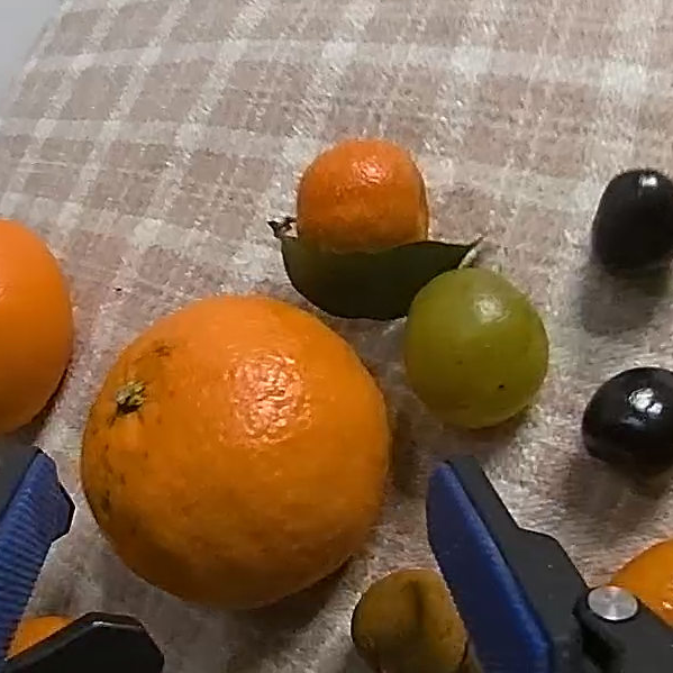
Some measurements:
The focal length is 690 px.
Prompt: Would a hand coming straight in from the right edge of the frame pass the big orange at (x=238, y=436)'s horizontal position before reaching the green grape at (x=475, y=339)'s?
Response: no

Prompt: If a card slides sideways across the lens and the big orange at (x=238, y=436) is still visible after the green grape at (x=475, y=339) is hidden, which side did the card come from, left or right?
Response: right

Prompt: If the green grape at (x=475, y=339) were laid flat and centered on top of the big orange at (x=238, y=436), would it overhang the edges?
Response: no

